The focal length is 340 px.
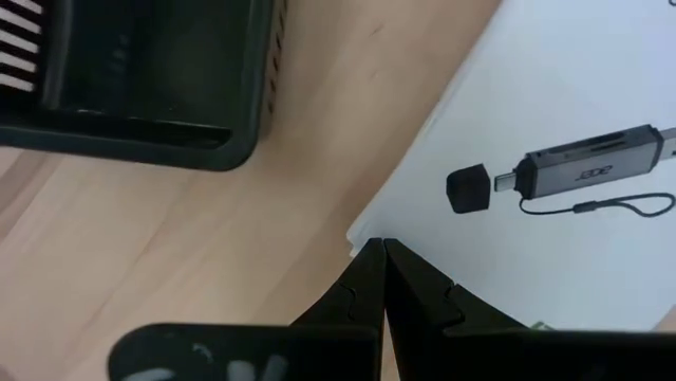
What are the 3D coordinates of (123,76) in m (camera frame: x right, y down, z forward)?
(-0.071, -0.038, 0.111)

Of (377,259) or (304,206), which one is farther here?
(304,206)

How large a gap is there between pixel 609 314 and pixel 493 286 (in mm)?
38

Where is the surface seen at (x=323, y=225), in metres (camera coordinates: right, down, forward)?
(-0.005, 0.010, 0.106)

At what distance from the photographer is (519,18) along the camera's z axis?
0.10m

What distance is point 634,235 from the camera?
0.10 m

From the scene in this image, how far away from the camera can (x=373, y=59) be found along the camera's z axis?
0.345 feet

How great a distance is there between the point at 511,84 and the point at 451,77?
0.060 feet

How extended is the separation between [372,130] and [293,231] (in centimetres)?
3.9

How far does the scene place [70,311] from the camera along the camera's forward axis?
4.32 inches

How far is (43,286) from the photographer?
111mm

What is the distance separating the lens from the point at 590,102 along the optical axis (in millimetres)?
102

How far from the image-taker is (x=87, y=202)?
0.11 m

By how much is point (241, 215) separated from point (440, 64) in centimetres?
7.7

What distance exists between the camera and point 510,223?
106 mm

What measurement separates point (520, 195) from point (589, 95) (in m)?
0.04

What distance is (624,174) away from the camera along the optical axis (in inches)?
4.02

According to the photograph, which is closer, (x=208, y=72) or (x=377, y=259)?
(x=377, y=259)

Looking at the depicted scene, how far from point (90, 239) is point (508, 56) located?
14.4 centimetres

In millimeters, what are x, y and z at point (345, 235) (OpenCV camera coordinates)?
(2, 13, 106)
